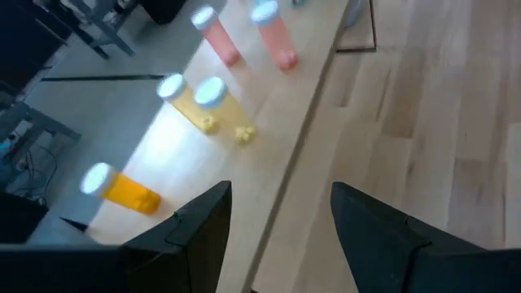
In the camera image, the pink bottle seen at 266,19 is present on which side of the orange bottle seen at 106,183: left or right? right
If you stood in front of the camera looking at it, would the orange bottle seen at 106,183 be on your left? no
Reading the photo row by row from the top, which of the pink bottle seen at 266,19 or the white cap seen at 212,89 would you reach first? the pink bottle
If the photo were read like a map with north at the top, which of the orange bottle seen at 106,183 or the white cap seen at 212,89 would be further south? the orange bottle
